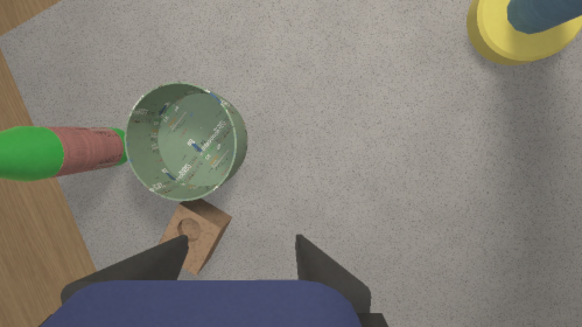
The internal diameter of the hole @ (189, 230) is 3 centimeters.
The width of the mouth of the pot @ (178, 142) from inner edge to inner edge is 11 centimeters.
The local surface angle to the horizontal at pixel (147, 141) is 87°.
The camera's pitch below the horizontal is 81°.
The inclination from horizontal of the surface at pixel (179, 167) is 1°.
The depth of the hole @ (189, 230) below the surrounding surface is 1 centimeter.
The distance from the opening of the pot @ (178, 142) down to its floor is 5 centimeters.
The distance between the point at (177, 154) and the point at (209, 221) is 9 centimeters.
